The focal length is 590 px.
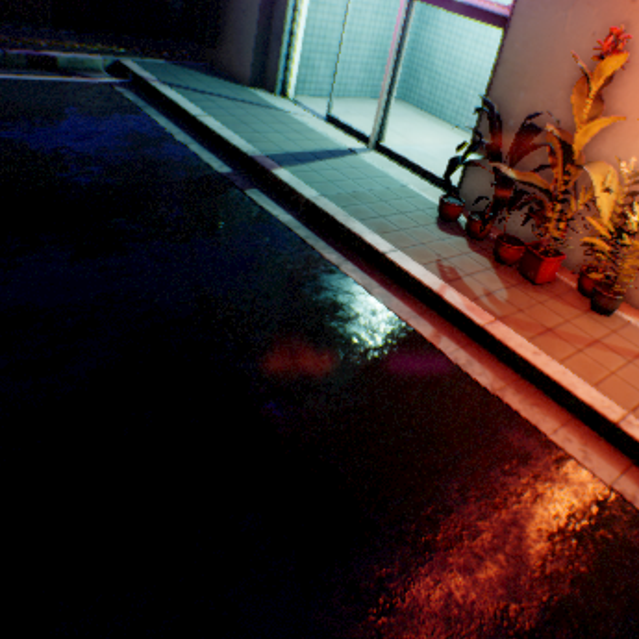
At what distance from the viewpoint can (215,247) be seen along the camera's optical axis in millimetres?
6012

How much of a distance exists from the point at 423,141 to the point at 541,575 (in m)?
7.70

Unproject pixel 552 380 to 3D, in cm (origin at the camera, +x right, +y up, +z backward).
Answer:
(192, -50, -473)

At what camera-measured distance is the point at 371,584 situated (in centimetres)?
336

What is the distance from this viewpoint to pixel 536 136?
20.2ft

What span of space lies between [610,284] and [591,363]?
127cm

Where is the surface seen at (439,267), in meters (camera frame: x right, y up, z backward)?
(1.25, 0.54, -5.99)

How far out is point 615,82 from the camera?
5.46 m

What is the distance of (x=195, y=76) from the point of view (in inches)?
405

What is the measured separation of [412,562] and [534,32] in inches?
219

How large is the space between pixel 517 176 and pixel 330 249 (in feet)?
6.95

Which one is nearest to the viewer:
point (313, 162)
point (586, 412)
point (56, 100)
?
point (586, 412)

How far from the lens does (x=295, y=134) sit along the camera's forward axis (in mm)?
8719

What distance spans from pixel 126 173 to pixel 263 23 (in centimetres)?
446

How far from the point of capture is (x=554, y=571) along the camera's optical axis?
3540 millimetres

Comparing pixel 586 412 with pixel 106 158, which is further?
pixel 106 158

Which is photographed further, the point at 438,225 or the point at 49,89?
the point at 49,89

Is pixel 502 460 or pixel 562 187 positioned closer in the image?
pixel 502 460

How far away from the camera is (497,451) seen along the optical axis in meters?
4.27

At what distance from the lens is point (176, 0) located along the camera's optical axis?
39.5 feet

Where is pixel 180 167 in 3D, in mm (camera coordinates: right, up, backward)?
(-1661, 1895, -7470)

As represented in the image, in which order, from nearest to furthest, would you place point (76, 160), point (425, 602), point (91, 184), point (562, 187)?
1. point (425, 602)
2. point (562, 187)
3. point (91, 184)
4. point (76, 160)

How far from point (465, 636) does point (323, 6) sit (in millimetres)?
9631
